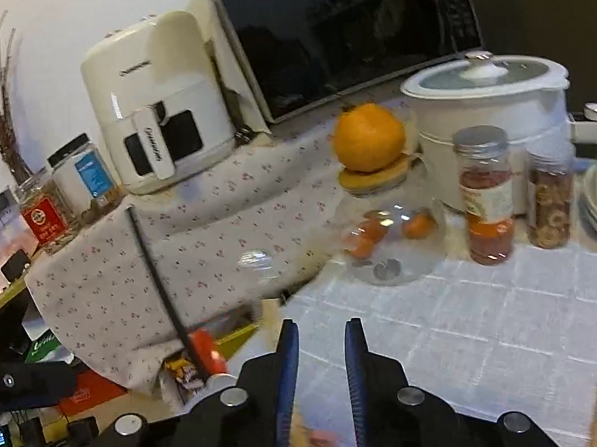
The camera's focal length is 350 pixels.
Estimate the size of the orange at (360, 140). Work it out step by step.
Physical span ≈ 7.6 cm
Endpoints: (334, 151), (402, 124)
Span in pixels = √((402 − 334)² + (151 − 124)²) = 73 px
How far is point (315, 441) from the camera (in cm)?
17.2
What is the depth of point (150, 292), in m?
0.57
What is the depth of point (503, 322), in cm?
29.6
